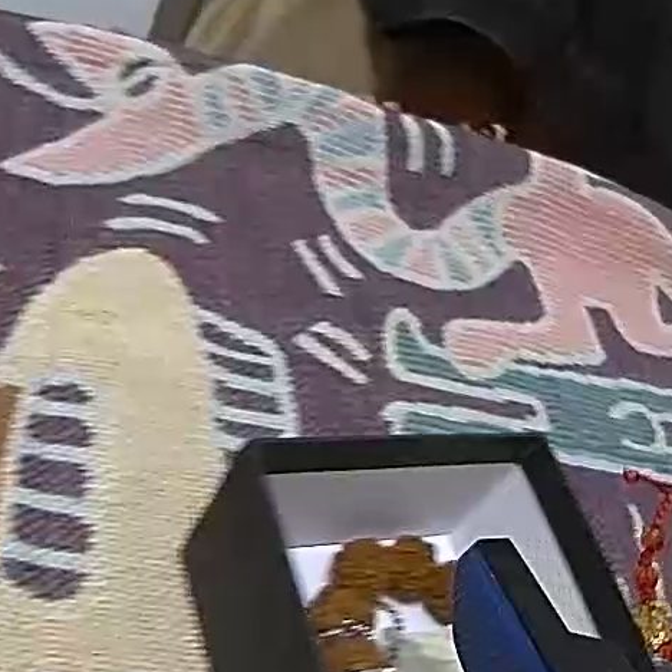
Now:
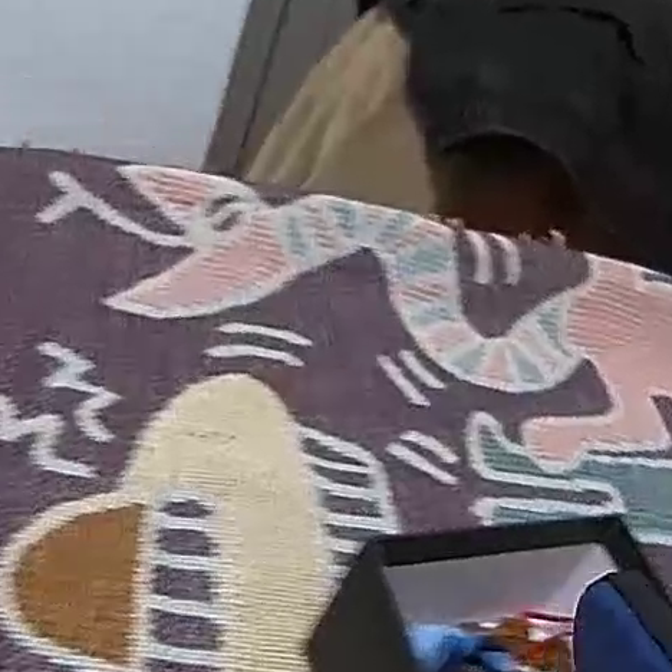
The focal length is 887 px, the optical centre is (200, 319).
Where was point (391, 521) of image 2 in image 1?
[289, 420]
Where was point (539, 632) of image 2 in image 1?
[440, 553]
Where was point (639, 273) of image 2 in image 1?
[584, 177]
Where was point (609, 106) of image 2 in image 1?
[566, 5]
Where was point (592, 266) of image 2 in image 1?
[534, 164]
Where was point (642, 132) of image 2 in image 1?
[599, 35]
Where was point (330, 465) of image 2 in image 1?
[229, 354]
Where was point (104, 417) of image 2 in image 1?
out of view
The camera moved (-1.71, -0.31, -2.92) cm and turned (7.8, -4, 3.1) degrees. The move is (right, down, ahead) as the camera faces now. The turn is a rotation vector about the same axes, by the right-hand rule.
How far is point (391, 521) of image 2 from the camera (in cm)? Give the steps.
In image 1: (289, 420)
Lens distortion: too large to triangulate
Estimated depth ≈ 33.0 cm
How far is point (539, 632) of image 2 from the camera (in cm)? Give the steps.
In image 1: (440, 553)
Lens distortion: too large to triangulate
Estimated depth ≈ 27.7 cm
